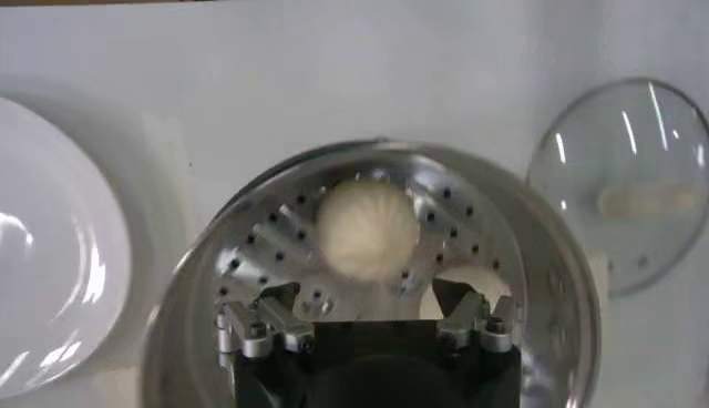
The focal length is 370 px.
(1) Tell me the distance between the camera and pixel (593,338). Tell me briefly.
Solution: Maybe 25.5 centimeters.
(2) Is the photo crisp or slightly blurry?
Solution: Slightly blurry
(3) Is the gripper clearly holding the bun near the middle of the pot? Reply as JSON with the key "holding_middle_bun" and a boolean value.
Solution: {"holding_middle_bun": false}
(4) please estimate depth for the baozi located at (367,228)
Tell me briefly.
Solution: Depth: 24.0 centimeters.
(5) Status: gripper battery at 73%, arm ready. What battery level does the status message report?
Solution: The gripper battery is at 73%.
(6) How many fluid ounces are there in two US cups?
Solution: 16 fluid ounces
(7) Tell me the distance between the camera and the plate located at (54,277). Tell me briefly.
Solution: Its depth is about 37.3 centimeters.
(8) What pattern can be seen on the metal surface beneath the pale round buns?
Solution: Rows of small holes
